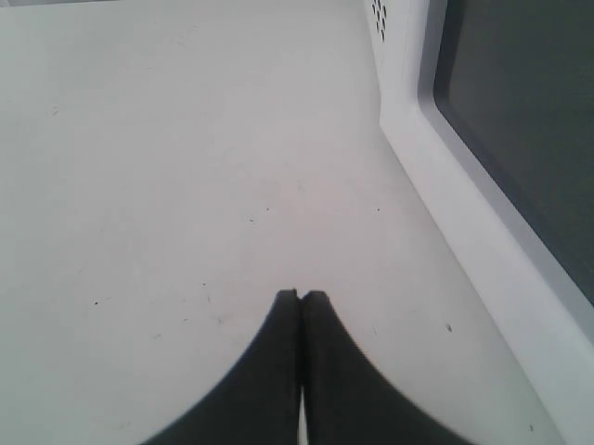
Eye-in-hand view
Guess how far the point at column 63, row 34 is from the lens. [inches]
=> 23.3 in
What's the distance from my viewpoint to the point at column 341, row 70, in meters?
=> 0.485 m
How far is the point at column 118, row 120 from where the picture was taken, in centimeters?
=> 43.9 cm
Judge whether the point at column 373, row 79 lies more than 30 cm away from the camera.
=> yep
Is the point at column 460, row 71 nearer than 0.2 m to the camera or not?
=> nope
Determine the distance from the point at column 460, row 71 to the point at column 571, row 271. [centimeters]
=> 12.3 cm
